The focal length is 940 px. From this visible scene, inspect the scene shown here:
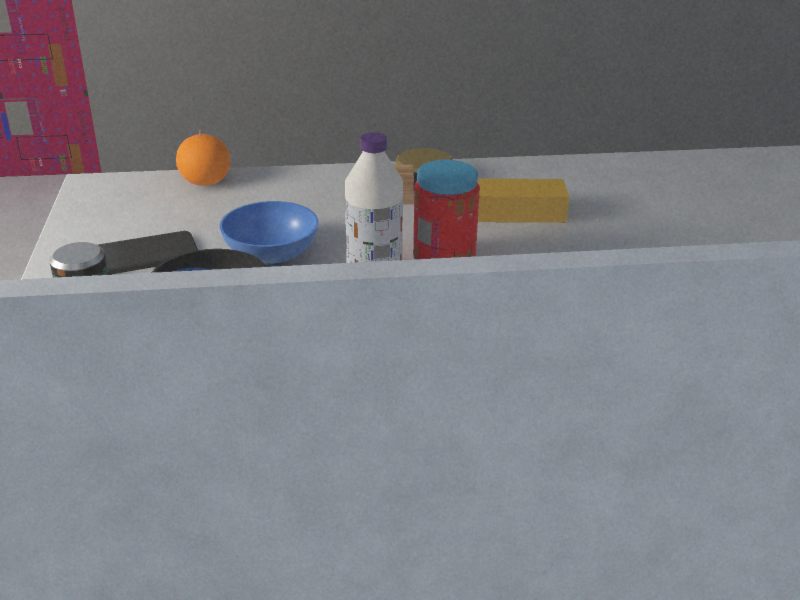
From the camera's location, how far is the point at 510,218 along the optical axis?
1.282m

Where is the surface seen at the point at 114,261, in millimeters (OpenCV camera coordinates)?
(-354, -48, 1170)

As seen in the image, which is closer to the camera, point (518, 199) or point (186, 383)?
point (186, 383)

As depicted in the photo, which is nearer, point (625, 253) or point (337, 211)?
point (625, 253)

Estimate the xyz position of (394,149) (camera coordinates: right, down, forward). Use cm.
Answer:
(-1.0, -28.0, 175.6)

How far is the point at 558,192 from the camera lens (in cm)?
127.5

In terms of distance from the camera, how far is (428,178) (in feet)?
3.664

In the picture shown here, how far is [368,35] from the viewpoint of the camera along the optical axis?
5.370ft

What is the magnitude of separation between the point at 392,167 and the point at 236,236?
0.251 metres

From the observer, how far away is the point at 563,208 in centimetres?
127.4

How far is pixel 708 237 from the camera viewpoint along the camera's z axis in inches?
49.38

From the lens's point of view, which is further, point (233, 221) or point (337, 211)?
point (337, 211)

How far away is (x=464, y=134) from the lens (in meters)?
1.756

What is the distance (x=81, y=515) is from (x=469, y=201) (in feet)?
2.048

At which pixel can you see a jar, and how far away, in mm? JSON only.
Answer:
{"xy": [445, 210], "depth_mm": 1118}

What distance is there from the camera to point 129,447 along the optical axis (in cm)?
61.6

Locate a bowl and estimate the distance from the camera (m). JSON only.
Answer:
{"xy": [270, 230], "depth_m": 1.239}

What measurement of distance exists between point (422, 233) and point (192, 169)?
384 mm

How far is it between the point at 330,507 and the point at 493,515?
0.120 meters
